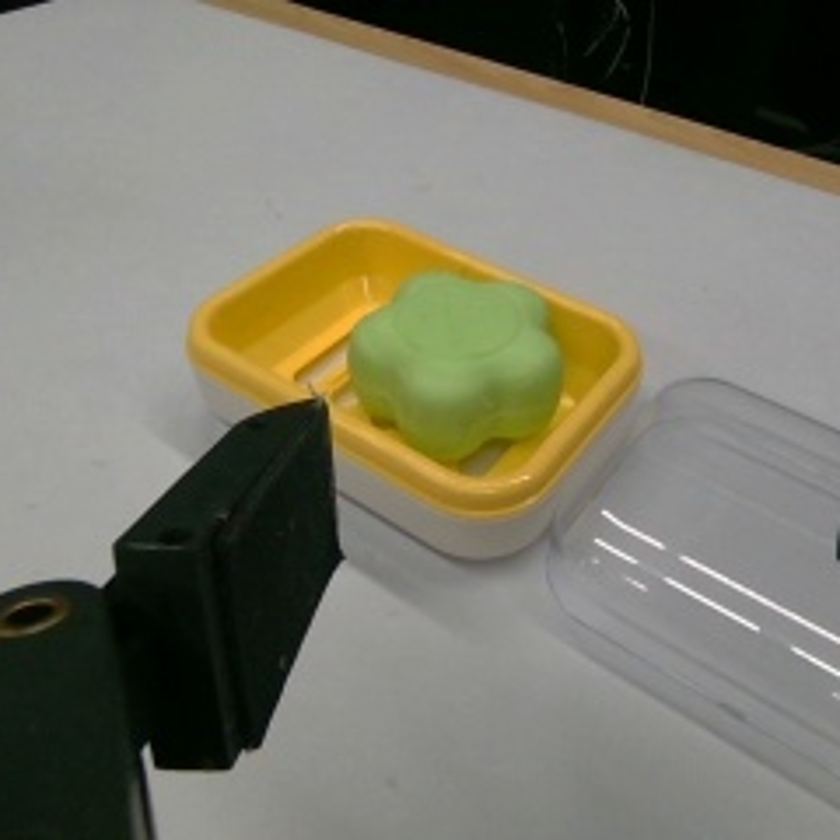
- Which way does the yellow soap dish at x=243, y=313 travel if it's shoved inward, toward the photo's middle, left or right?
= right
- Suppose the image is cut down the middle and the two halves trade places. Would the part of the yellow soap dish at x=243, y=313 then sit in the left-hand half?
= no
